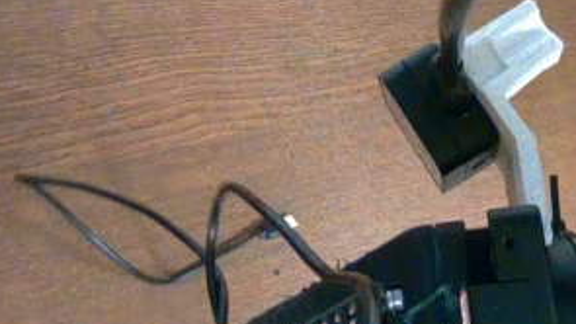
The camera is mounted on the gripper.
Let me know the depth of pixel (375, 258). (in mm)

190 mm

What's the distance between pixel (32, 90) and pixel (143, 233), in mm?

96 mm

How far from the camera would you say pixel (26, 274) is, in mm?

352 mm

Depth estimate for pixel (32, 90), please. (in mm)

377 mm

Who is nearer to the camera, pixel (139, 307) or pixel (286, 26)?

pixel (139, 307)

